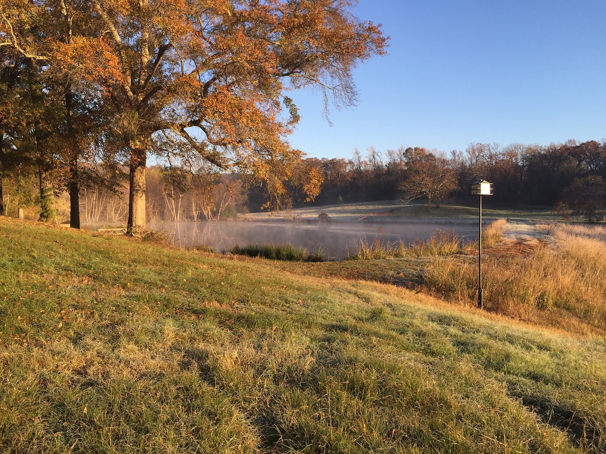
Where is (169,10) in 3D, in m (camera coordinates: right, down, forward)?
(-4.28, -6.95, 11.64)

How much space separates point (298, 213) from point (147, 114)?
1605 inches

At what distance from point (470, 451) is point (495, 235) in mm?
20639

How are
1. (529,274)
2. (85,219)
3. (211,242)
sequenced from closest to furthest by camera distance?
(529,274) → (211,242) → (85,219)

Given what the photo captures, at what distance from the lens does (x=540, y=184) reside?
60000mm

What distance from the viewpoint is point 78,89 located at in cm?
1243

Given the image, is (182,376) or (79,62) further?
(79,62)

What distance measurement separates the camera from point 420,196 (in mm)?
54938

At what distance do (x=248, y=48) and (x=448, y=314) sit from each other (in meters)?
10.6

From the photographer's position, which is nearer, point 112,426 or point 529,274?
point 112,426

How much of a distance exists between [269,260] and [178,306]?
9776 mm

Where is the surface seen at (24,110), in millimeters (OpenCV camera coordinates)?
(-9310, -3906, 12172)

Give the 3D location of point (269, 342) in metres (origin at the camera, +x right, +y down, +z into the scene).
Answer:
(-0.38, 1.31, 4.13)

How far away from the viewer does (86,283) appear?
6043mm

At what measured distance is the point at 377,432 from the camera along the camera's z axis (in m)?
2.52

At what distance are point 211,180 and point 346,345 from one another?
12912 millimetres

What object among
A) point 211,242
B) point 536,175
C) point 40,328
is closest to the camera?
point 40,328

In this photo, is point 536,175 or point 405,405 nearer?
point 405,405

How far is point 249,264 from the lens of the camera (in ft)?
40.4

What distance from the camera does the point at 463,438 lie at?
2.49 metres

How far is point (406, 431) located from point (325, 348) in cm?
161

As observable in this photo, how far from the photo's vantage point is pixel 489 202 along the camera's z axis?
64.7 m

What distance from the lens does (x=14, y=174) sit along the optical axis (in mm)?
16891
